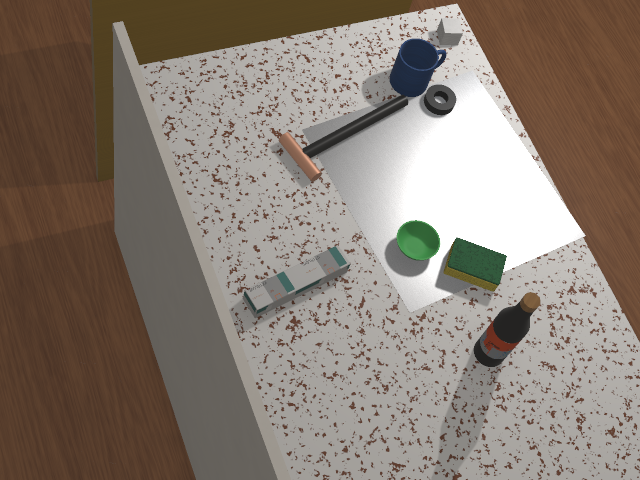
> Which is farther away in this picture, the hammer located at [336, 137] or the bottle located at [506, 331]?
The hammer.
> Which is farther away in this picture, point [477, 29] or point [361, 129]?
Point [477, 29].
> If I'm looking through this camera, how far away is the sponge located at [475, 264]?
196 cm.
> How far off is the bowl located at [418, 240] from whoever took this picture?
201 cm.
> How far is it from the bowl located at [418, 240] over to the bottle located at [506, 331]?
30 cm.
